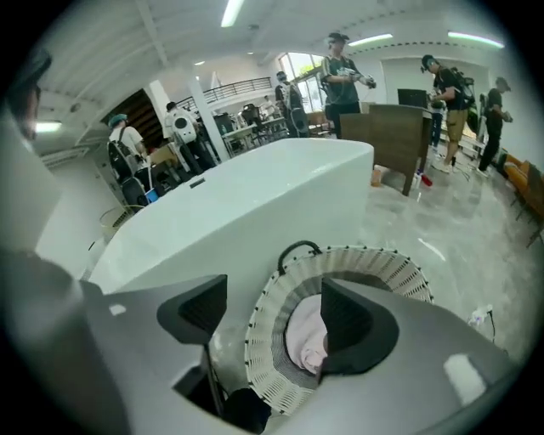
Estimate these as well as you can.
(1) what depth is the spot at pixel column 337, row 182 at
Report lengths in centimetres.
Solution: about 36 cm
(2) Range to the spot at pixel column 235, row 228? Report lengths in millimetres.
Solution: about 263 mm
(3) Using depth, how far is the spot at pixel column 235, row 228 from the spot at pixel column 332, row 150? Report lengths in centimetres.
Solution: about 55 cm
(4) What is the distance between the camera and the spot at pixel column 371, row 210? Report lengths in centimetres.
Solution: about 93 cm
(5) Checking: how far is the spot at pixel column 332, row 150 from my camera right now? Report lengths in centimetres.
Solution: about 52 cm
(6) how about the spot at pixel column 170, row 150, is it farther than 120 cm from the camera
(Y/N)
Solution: Y
